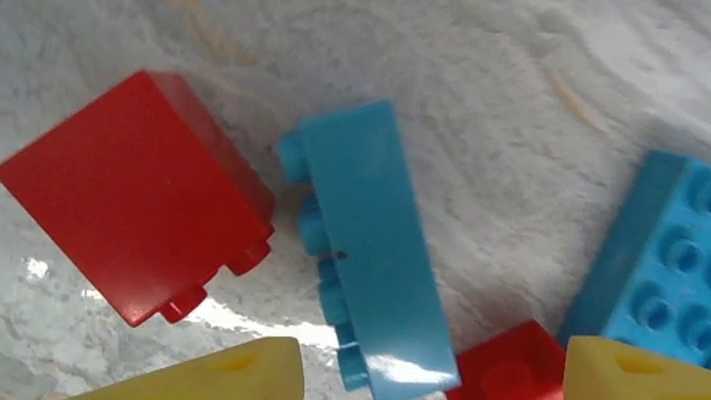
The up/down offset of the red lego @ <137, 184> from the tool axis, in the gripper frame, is 0.9 inches up.
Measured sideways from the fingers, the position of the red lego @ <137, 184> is 2.1 inches to the left.
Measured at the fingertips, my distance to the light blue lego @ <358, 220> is 1.3 inches.
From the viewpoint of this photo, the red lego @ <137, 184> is 4.1 inches away.
